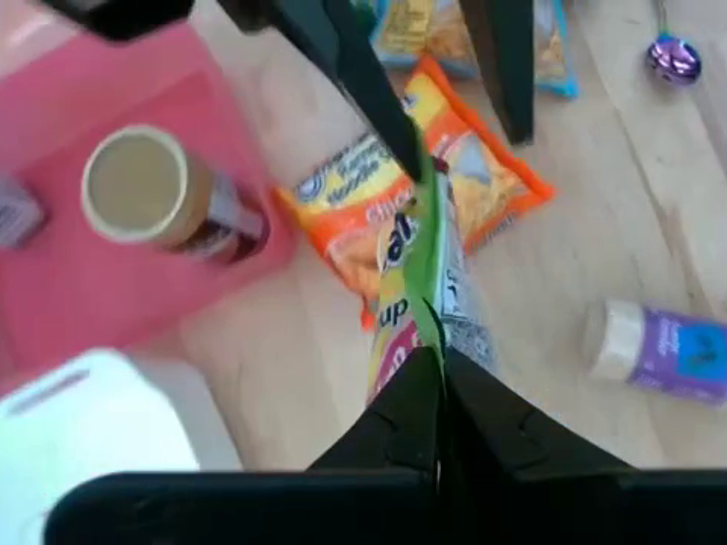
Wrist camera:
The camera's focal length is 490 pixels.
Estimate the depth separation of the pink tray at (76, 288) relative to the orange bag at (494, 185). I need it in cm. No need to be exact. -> around 8 cm
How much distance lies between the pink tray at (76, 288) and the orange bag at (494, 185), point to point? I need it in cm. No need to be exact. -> around 31 cm
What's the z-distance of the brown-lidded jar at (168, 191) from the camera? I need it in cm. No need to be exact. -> around 24 cm
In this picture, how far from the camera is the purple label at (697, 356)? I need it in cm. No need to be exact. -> around 25 cm
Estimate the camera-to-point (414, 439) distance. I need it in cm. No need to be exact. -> around 6 cm
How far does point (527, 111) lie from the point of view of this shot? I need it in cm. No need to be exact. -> around 13 cm
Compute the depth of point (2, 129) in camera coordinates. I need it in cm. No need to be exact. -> around 35 cm
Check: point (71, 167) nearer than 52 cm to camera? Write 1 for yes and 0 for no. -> 1
